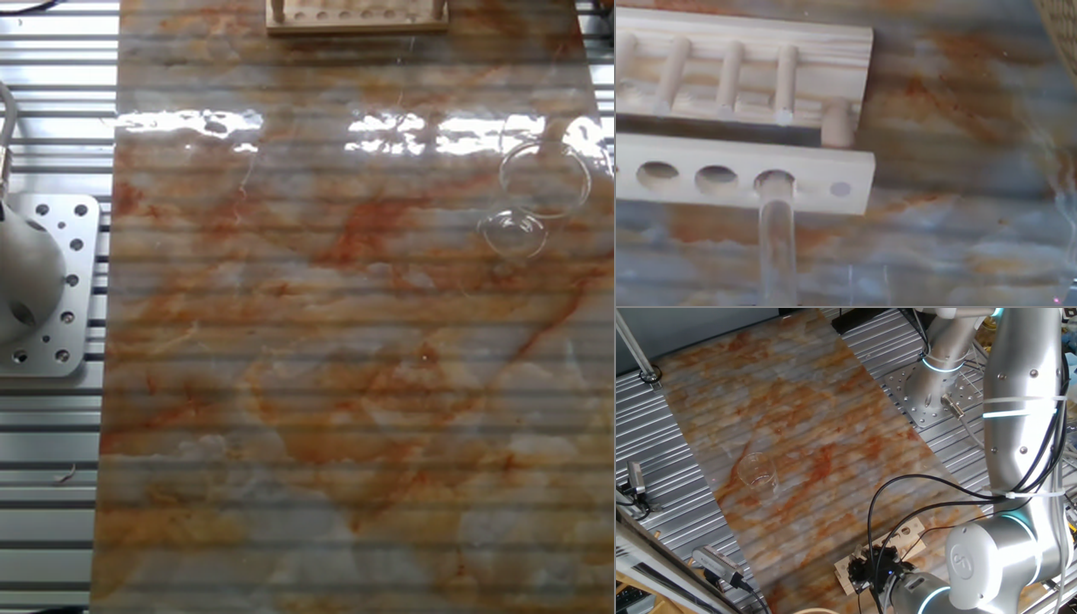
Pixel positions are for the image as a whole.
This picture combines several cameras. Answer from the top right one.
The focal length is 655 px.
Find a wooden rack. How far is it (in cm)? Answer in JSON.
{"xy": [623, 167], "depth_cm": 31.8}
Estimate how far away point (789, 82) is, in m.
0.325
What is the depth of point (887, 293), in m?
0.496
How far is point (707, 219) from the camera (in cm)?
45.3
